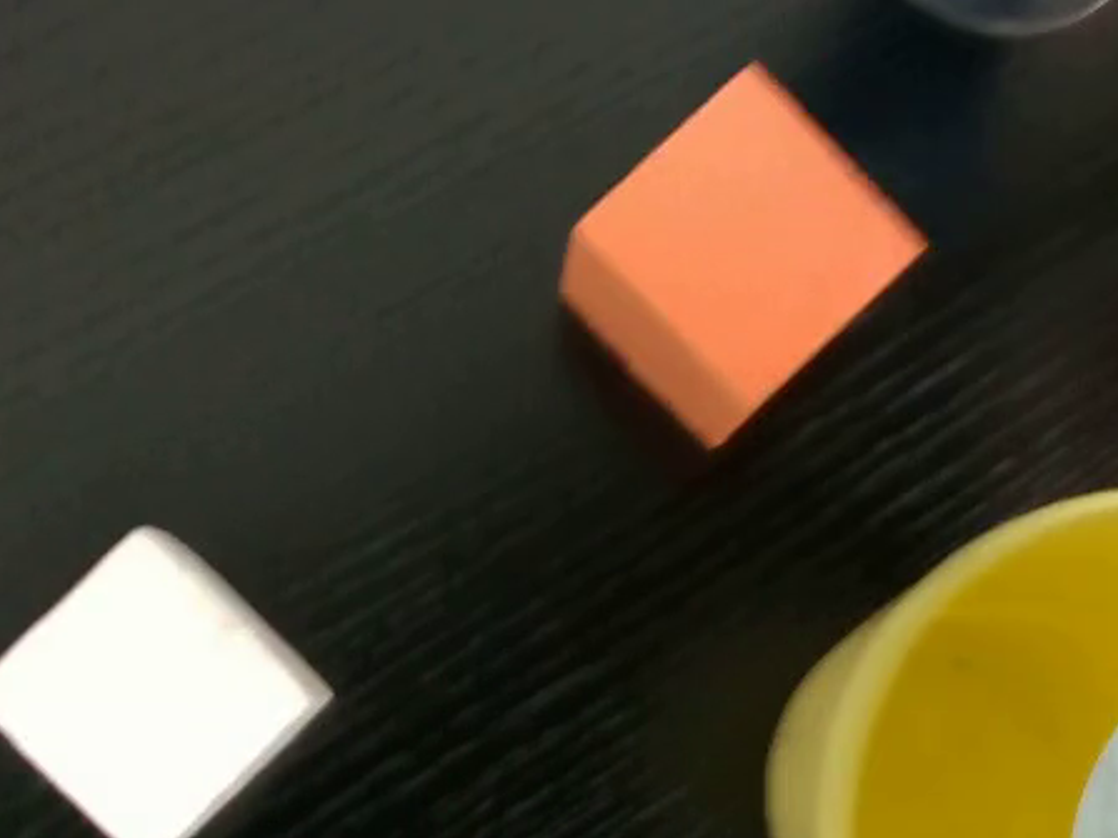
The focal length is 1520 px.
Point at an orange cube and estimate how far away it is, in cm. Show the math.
Pixel: (741, 248)
Edges: (619, 361), (841, 150)
Apparent size = √((841 − 619)² + (361 − 150)²) = 306 px
True size ≈ 5.3 cm
Distance = focal length × true size / apparent size = 1520 × 5.3 / 306 = 26.3 cm
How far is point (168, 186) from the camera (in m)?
0.278
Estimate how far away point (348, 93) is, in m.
0.285
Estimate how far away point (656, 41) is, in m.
0.291
